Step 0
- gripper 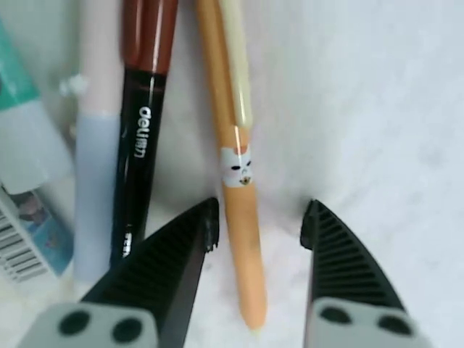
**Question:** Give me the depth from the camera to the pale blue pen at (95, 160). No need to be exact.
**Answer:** 12 cm.

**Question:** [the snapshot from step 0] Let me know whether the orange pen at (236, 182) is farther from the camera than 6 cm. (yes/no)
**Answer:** Yes

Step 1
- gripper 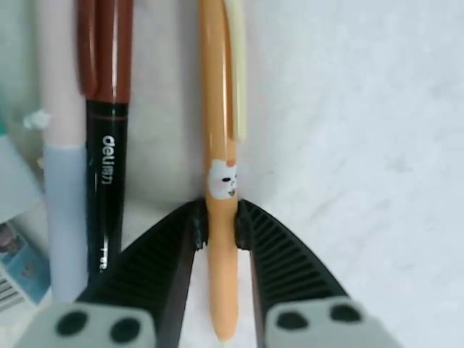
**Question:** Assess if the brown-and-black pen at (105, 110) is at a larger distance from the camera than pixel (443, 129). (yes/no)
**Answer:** No

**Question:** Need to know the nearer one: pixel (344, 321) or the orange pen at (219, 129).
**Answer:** pixel (344, 321)

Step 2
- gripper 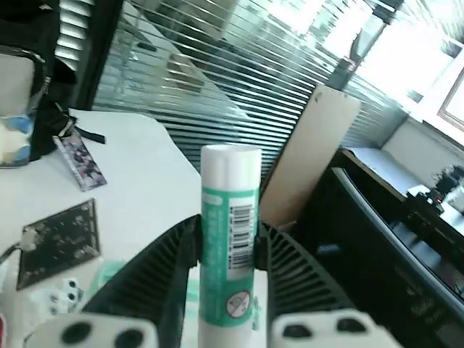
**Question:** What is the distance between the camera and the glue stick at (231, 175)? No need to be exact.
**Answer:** Approximately 12 cm.

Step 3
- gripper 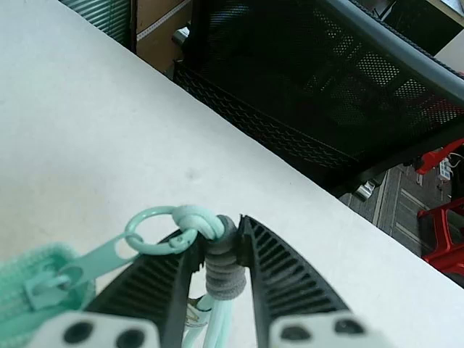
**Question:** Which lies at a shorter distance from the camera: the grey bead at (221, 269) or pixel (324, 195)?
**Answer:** The closer one is the grey bead at (221, 269).

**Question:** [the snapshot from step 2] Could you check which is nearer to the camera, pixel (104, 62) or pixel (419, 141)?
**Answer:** Pixel (104, 62) is nearer the lens.

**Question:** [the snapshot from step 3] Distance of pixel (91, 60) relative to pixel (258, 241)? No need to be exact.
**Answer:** approx 35 cm

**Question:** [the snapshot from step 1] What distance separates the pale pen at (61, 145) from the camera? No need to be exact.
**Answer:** Looks like 11 cm.

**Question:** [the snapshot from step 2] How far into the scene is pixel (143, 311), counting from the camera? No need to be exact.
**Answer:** Estimated at 8 cm.

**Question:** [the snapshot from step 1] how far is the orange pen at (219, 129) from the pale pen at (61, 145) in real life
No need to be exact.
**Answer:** 5 cm or so.

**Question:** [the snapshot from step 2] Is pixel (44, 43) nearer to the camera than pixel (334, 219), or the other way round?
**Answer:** I'd say pixel (44, 43).

